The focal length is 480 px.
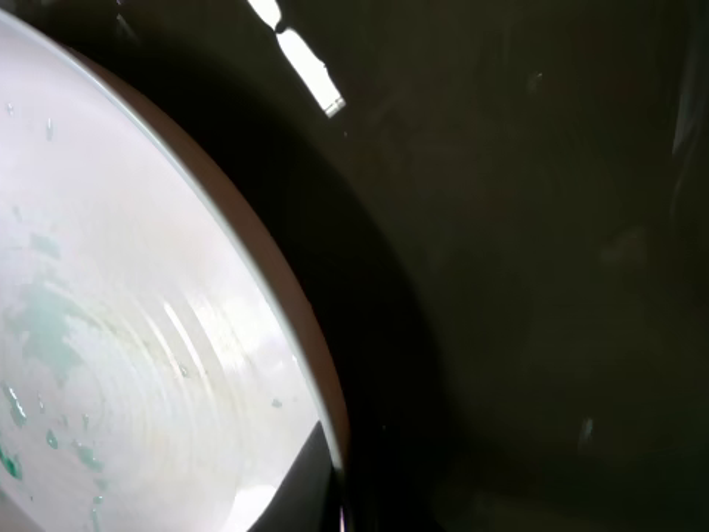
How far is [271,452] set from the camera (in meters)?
0.107

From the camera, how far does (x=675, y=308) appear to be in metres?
0.072

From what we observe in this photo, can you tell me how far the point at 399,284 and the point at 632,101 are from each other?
4.5 centimetres

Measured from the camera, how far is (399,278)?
0.284 ft

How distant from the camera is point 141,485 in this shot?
13.0 cm

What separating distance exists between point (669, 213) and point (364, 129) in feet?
0.156

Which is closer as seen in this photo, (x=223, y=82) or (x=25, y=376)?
(x=223, y=82)

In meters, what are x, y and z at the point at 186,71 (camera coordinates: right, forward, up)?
(-0.031, 0.089, 0.036)

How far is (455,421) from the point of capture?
0.302 feet

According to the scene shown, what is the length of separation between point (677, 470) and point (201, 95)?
106mm

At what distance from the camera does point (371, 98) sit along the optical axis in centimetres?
7.8

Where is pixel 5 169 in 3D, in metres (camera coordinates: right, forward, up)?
(-0.081, 0.108, 0.022)

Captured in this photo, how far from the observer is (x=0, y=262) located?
0.396ft

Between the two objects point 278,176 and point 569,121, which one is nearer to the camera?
point 569,121

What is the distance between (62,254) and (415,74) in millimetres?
90

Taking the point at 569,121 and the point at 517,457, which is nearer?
the point at 569,121

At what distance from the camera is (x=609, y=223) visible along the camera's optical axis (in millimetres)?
71
